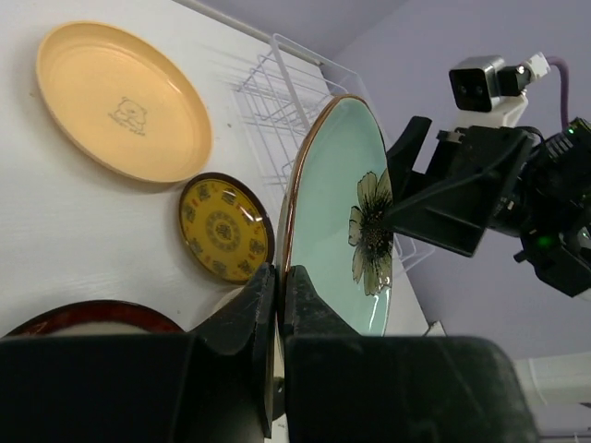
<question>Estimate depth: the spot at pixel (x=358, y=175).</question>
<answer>The spot at pixel (x=358, y=175) sits about 23.1 centimetres away.</answer>
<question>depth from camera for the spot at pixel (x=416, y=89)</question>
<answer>The spot at pixel (x=416, y=89) sits about 85.2 centimetres away.</answer>
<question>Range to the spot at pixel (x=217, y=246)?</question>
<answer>44.3 centimetres or so.</answer>
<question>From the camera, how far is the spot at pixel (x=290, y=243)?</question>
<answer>That's 13.6 centimetres.</answer>
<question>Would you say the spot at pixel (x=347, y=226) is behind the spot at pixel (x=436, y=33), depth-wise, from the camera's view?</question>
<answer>no</answer>
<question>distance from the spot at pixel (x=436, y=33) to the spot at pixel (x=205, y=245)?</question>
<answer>approx 73.5 centimetres</answer>
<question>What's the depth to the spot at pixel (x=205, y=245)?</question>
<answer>That's 42.8 centimetres.</answer>
